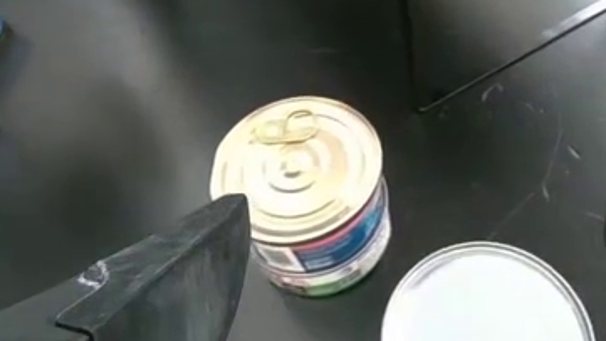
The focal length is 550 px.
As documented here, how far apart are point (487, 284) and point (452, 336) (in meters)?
0.027

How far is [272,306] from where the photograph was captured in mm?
317

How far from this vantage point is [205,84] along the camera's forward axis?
1.402ft

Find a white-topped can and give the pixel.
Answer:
[489,333]

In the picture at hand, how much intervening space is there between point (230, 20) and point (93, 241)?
205mm

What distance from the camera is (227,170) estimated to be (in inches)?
11.13

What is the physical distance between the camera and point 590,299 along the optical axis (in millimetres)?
274

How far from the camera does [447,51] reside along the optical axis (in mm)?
393

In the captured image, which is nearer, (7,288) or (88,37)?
(7,288)

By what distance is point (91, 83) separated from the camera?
17.96 inches

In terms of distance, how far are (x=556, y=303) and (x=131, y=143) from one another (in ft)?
0.994

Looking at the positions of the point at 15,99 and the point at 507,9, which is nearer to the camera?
the point at 507,9

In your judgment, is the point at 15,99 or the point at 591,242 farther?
the point at 15,99

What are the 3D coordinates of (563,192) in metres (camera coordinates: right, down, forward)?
(0.156, 0.014, 0.310)

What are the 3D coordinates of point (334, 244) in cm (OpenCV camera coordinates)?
(1.6, 3.5, 26.7)

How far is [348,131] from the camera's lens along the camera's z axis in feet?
0.909

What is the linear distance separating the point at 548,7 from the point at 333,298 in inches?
10.80

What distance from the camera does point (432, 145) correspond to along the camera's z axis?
0.351m
